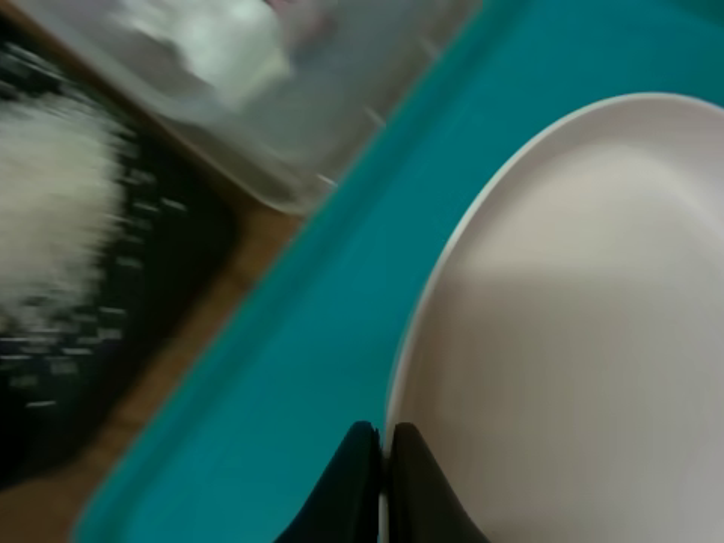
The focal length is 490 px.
**Question:** Is the spot at (340, 484) nearer the camera than the spot at (165, 503), or is it the reverse? Answer in a sentence.
**Answer:** The spot at (340, 484) is the nearer one.

**Question:** Find the distance between the spot at (36, 388) and the camera. In centimeters, please. Tell me briefly.
**Answer:** Around 28.1 cm.

**Question:** What's the camera depth reading for the spot at (156, 204)? In centimeters, please. Tell me briefly.
**Answer:** Somewhere near 28.5 cm.

**Question:** Please report the distance between the lens and the spot at (178, 58). In centimeters, please. Tell me briefly.
**Answer:** Depth: 30.4 cm.

**Question:** Give me the depth of the spot at (217, 103). In centimeters, please. Answer in a sentence.
**Answer:** It's about 27.9 cm away.

